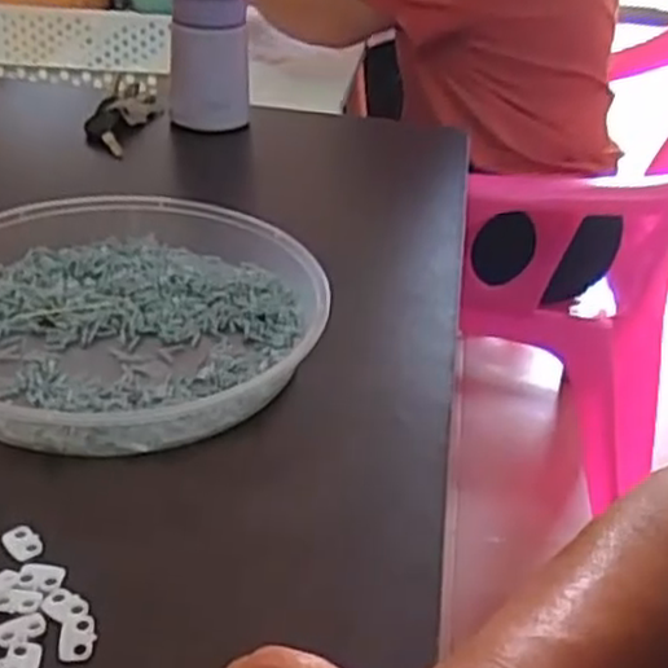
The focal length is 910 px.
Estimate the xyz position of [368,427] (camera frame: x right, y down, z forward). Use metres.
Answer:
(0.018, 0.049, 0.477)

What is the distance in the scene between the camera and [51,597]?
14.35 inches

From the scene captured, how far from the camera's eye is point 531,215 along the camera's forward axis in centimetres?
110.4

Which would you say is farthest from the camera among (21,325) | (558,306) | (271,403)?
(558,306)

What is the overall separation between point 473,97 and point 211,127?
507 millimetres

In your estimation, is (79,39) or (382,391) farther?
(79,39)

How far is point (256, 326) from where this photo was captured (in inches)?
21.17

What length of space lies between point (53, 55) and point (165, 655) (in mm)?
977

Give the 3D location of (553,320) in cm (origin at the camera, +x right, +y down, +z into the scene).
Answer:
(30.8, -1.9, 128.4)

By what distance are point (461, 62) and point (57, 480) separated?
37.50 inches

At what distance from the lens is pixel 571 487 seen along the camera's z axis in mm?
1627

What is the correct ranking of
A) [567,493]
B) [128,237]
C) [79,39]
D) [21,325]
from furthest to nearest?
[567,493] → [79,39] → [128,237] → [21,325]

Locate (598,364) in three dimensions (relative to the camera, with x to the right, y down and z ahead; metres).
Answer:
(0.390, 0.045, 1.347)

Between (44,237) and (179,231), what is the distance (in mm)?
87

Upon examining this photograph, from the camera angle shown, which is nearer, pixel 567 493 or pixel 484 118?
pixel 484 118

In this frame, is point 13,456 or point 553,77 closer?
point 13,456

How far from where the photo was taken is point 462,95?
47.96 inches

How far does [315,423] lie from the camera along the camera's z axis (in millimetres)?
474

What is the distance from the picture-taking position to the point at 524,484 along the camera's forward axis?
163.8 centimetres

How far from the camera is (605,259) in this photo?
1265mm

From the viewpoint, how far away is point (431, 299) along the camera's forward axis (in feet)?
1.961

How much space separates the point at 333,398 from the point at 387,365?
0.162 feet

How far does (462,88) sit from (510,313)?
1.015 feet
